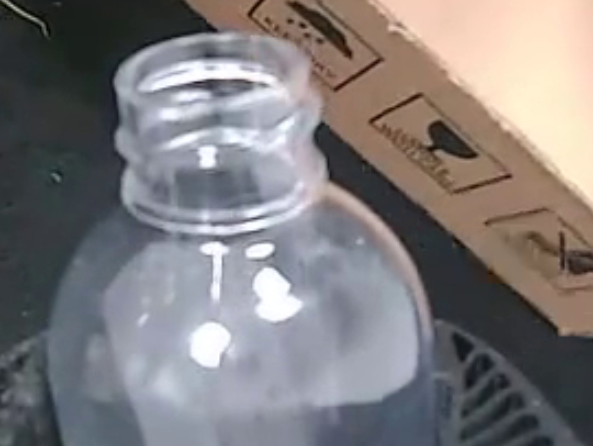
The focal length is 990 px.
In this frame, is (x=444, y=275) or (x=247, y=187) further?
(x=444, y=275)

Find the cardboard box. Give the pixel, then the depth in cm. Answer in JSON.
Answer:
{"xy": [418, 130], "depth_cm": 19.2}

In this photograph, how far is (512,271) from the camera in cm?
21.9

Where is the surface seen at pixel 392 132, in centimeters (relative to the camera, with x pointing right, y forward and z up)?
(1.9, 20.0, 1.8)

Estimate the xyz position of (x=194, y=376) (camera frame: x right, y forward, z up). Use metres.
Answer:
(-0.011, 0.107, -0.017)

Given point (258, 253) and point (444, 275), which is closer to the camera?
point (258, 253)

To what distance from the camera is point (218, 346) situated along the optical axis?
4.20 inches

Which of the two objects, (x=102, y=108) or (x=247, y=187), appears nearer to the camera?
(x=247, y=187)

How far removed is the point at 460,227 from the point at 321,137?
0.035m

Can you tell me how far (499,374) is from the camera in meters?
0.119

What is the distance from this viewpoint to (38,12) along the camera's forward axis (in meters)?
0.202

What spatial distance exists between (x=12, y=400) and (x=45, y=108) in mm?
97

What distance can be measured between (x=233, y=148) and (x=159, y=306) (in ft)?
0.063

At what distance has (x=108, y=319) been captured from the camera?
112mm

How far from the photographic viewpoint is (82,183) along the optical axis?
20.0 cm

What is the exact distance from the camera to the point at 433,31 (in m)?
0.230

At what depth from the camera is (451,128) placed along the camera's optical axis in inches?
7.24

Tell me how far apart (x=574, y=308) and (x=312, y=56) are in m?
0.077
